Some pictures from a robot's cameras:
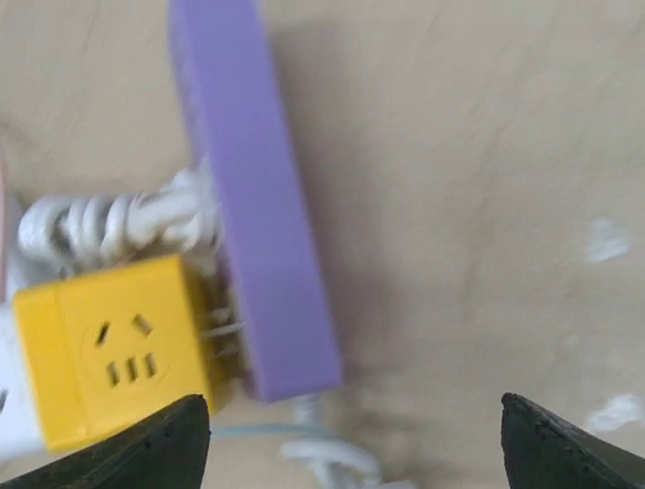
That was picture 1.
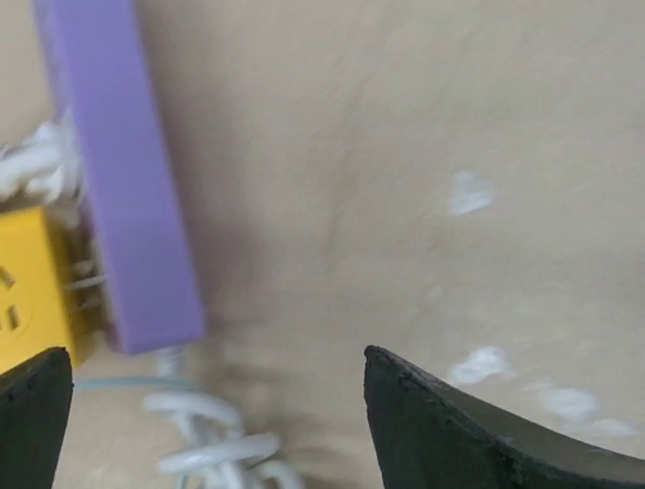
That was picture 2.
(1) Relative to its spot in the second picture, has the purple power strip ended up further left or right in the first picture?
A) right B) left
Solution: A
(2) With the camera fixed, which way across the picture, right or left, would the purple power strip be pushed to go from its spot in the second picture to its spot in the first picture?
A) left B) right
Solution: B
